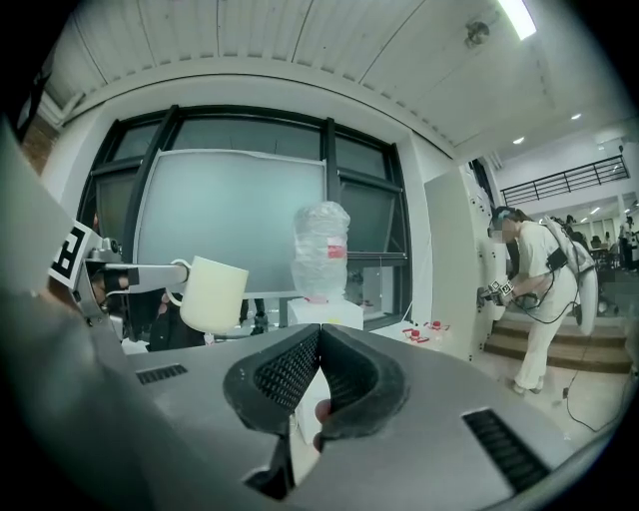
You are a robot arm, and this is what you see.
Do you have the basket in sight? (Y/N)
N.
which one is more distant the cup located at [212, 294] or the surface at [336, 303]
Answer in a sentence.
That would be the surface at [336, 303].
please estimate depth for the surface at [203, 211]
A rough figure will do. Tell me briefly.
Roughly 1015 mm from the viewpoint.
